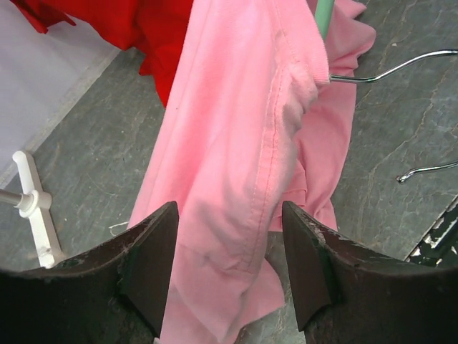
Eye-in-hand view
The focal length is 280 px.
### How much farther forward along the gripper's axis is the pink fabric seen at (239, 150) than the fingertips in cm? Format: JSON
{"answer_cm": 3.1}

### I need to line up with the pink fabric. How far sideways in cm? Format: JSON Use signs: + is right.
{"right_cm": 0.6}

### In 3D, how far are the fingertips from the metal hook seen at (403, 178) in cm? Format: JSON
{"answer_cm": 22.2}

